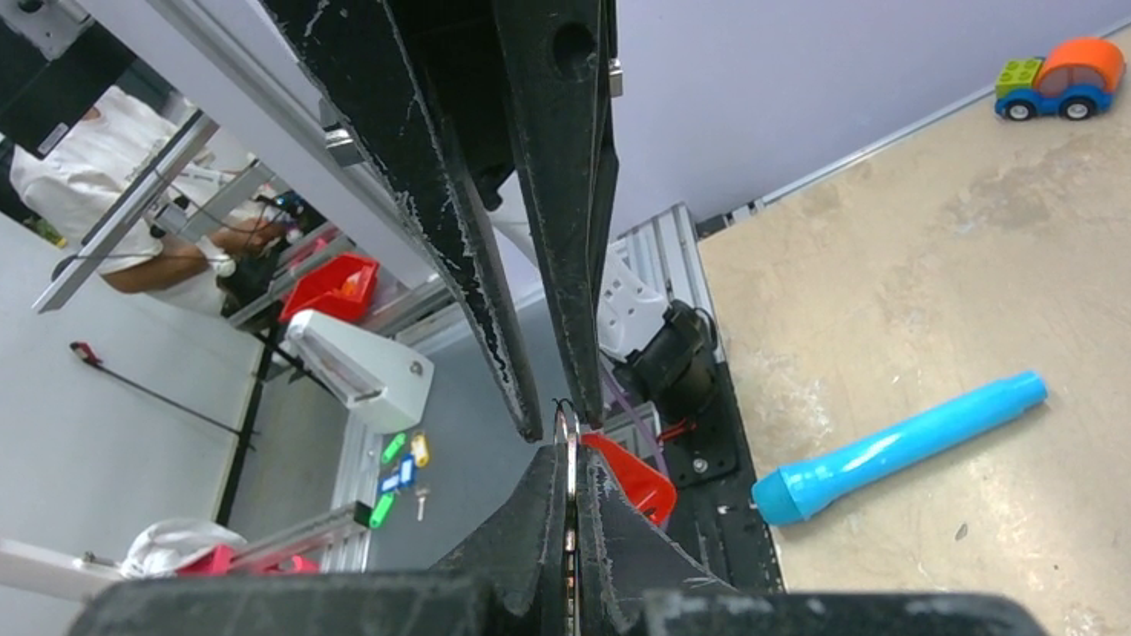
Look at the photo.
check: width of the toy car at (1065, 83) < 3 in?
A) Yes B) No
A)
